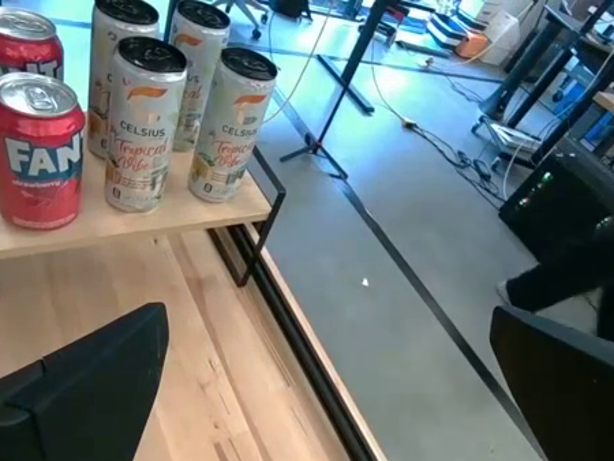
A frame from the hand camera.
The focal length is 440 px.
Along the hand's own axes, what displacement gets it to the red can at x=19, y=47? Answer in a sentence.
Measured from the fingertips in the gripper frame, the red can at x=19, y=47 lies 24.1 cm left, 8.3 cm up and 29.9 cm forward.
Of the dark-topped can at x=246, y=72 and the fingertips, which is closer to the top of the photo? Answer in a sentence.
The dark-topped can at x=246, y=72 is nearer the top of the photo than the fingertips.
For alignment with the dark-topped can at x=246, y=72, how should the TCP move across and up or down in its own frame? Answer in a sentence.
The in-plane displacement from the gripper axis to the dark-topped can at x=246, y=72 amounts to 5.8 cm left and 6.2 cm up.
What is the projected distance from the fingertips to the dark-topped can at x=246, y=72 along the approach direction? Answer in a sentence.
Moving straight along its axis, the tool tip reaches the level of the dark-topped can at x=246, y=72 after 32.5 cm.
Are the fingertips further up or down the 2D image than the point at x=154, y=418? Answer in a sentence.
In the 2D image, the fingertips appear further up.
